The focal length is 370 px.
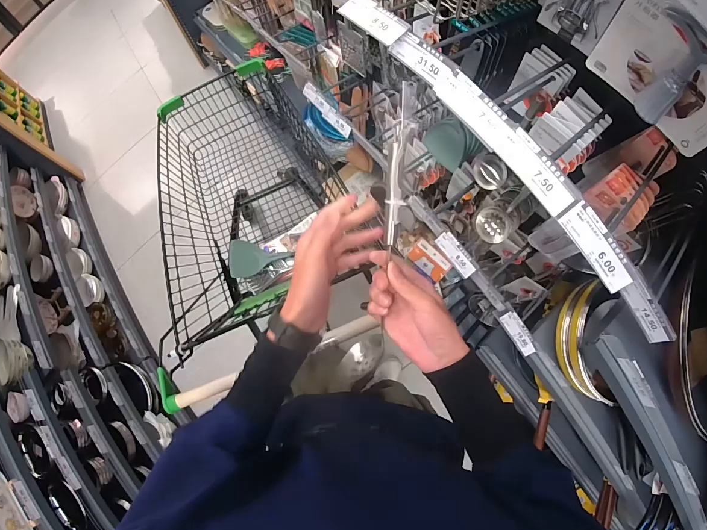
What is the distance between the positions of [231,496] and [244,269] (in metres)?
0.916

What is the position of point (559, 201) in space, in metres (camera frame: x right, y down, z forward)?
(0.215, -0.068, 0.345)

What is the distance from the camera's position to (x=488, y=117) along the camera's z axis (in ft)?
1.196

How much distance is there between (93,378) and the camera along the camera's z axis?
112.8cm

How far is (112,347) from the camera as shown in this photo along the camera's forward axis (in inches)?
59.63

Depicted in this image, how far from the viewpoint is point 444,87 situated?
379 millimetres

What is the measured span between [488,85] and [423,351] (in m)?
0.441

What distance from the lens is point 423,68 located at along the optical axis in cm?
39.5

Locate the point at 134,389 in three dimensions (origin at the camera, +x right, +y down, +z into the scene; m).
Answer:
(-0.943, 0.521, 1.330)

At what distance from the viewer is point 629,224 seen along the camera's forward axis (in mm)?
377

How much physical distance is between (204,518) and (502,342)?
37.59 inches

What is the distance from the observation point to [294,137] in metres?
1.286

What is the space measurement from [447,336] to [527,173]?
0.194 meters

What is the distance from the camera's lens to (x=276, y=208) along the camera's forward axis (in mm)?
1232

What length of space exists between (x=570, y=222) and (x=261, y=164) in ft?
3.626

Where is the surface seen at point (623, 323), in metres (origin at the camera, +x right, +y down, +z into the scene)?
(0.388, 0.081, 0.429)

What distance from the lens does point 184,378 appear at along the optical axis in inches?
65.83

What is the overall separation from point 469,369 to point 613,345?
0.243m
